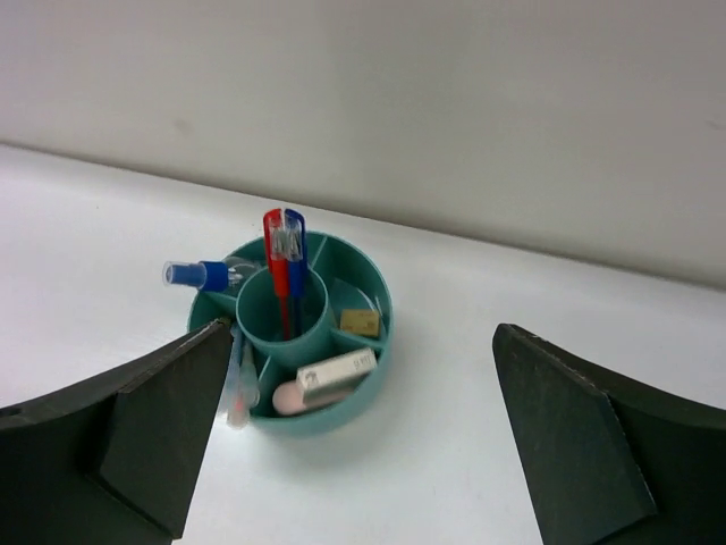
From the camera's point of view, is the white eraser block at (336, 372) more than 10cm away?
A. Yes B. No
A

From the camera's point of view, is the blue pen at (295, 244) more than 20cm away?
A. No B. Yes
B

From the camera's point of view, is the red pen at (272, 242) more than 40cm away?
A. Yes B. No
B

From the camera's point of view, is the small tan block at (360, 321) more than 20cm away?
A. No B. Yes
B

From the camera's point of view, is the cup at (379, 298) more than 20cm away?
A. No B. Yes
B

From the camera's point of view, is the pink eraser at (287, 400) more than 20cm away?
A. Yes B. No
A

